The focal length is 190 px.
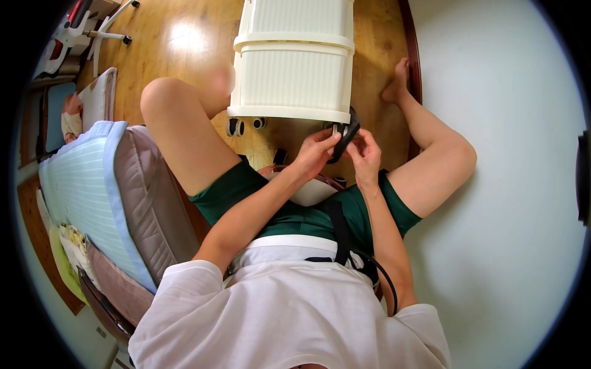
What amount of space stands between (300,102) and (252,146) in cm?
43.4

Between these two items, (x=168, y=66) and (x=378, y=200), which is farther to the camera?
(x=168, y=66)

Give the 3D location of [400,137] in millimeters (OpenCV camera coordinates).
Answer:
(419, -180, 727)

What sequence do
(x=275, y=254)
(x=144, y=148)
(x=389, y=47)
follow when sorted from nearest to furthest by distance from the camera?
1. (x=275, y=254)
2. (x=144, y=148)
3. (x=389, y=47)

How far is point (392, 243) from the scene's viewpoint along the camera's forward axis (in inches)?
13.77

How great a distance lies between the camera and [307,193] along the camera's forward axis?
511 millimetres

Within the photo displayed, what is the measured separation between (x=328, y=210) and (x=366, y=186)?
11.0 centimetres

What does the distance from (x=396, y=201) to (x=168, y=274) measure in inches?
18.58

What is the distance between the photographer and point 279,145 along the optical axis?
741 millimetres

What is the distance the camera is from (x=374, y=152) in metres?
0.38

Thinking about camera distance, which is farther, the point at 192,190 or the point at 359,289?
the point at 192,190

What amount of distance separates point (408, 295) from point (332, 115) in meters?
0.40

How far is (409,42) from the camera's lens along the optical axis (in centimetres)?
55.0

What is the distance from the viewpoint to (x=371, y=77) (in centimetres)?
66.5

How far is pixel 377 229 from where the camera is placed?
36.8 cm

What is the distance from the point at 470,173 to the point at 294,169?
40.3 cm

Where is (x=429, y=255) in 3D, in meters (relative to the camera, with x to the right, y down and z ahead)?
(0.486, 0.296, 0.567)

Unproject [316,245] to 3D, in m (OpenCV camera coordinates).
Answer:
(0.024, 0.122, 0.331)

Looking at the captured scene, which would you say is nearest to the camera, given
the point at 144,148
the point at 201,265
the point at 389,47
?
the point at 201,265

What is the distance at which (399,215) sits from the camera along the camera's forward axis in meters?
0.38

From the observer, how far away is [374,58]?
2.080ft

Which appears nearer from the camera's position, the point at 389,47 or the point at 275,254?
the point at 275,254

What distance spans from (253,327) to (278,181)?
273 millimetres
